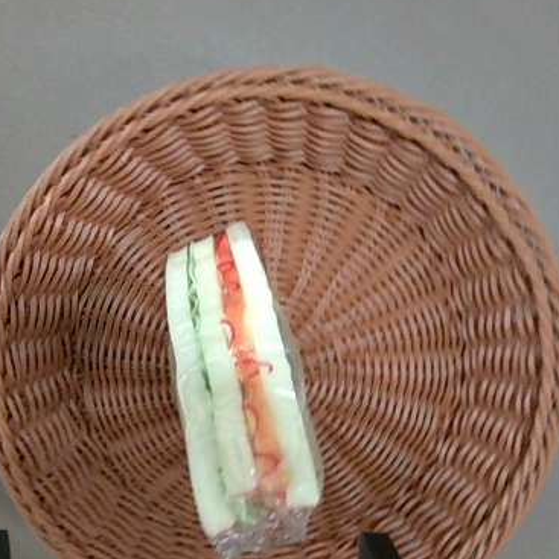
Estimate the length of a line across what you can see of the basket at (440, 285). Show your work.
Real size ≈ 29.0 cm
Opposite edges: (0, 474), (544, 236)
Apparent size = √((544 − 0)² + (474 − 236)²) = 594 px
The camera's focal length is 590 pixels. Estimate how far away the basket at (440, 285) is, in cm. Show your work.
Depth = focal length × real size ÷ apparent size = 590 × 29.0 ÷ 594 = 28.8 cm
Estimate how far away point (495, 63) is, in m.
0.312
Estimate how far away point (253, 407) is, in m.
0.239
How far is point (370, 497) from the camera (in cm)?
34.2
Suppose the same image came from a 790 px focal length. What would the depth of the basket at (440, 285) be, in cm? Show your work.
Depth = focal length × real size ÷ apparent size = 790 × 29.0 ÷ 594 = 38.6 cm
